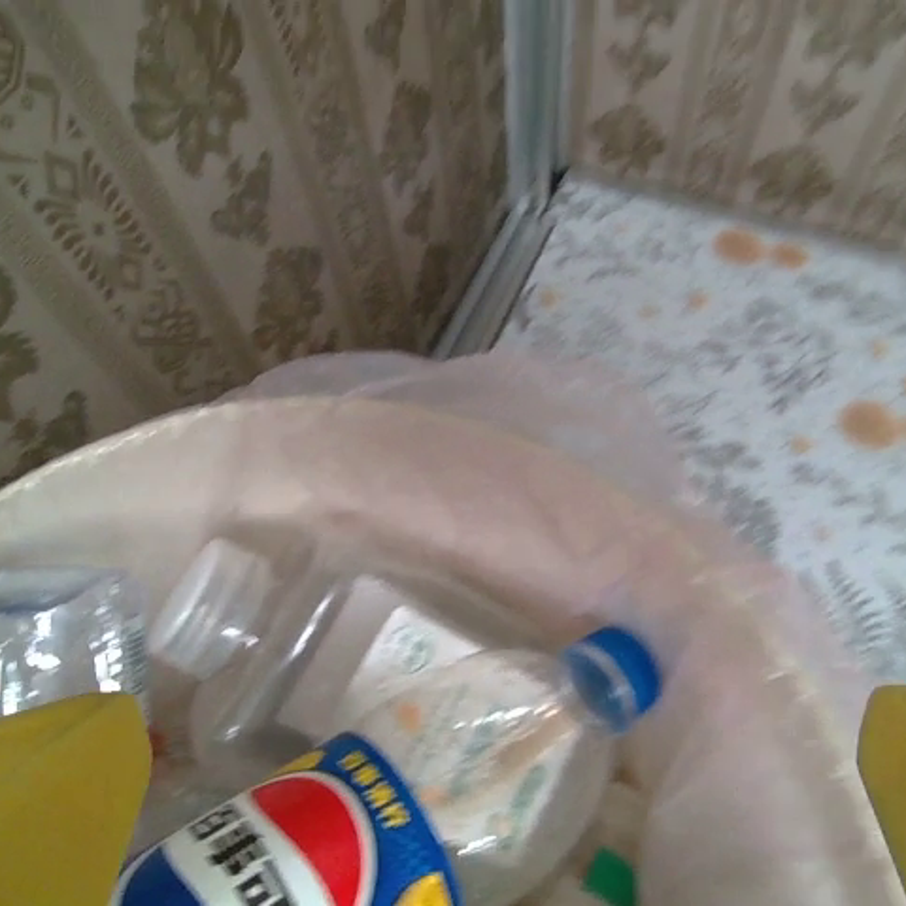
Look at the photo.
To place the bin located at column 759, row 820 at the horizontal centre of the image, should we move it left or right?
(a) right (b) left
Answer: b
Which side of the jaws is the blue label located at column 336, row 831 on in the picture, left or right?
(a) left (b) right
Answer: a
To bring the bin located at column 759, row 820 to the white-based bottle located at column 463, row 788, should the robot move it toward the left or the right side of the image?
(a) right (b) left
Answer: b
Is the blue label located at column 336, row 831 at a smaller or larger distance from the camera than the white-based bottle located at column 463, row 788? Pick closer or farther.
(a) farther (b) closer
Answer: b
